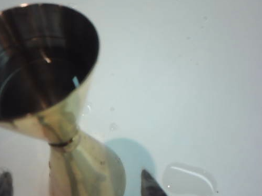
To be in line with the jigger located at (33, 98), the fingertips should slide 0.015 meters to the left.
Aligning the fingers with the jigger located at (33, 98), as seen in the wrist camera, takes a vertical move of 0.030 meters up.
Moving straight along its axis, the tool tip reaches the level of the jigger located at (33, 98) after 0.009 meters.
